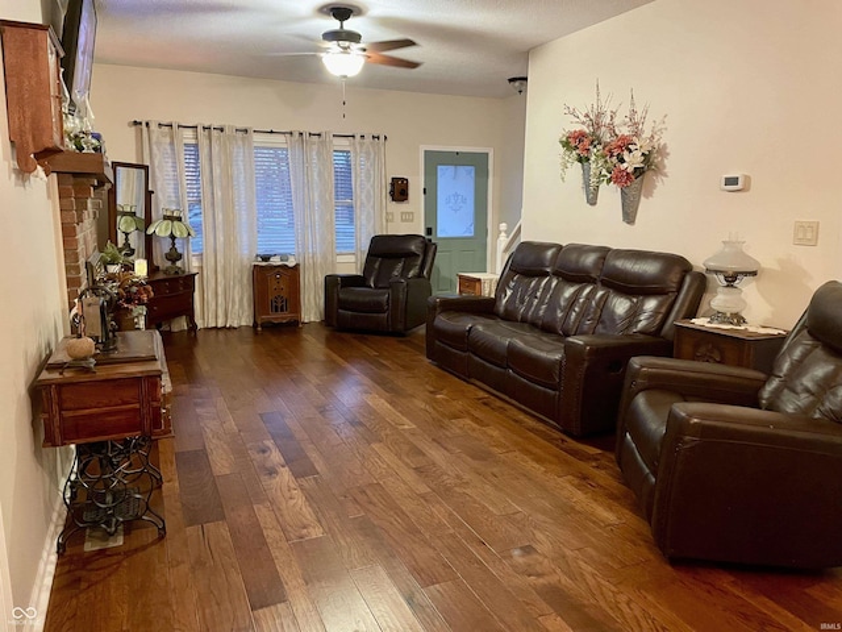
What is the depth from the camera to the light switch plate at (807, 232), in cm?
311.7
